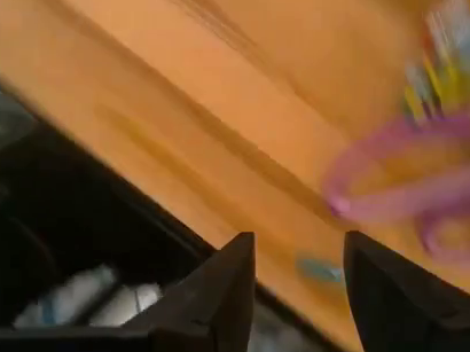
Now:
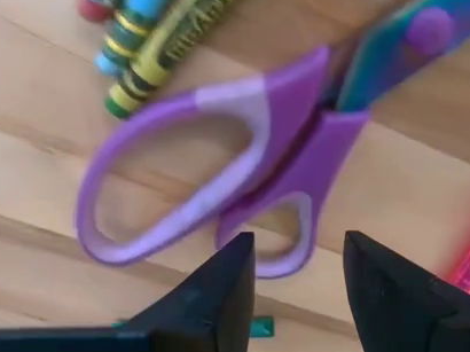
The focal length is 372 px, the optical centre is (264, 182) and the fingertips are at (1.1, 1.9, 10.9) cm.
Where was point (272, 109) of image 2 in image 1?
out of view
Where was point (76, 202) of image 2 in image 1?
[330, 165]
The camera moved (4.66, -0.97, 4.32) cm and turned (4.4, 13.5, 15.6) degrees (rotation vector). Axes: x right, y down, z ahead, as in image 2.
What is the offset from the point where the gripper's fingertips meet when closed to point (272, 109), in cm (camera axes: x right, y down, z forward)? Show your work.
Match in image 1: out of view, so can't triangulate
Depth: about 9.9 cm
Right of the camera = (x - centre x) * depth / focal length = (272 - 264) * 9.9 / 372 = 0.2 cm
Down from the camera = (y - centre y) * depth / focal length = (109 - 182) * 9.9 / 372 = -1.9 cm
From the fingertips = (right, down, depth) - fingertips = (0.2, -1.9, 9.9) - (1.1, 1.9, 10.9) = (-0.9, -3.8, -1.0) cm
If I closed now, would that point be between the fingertips? no
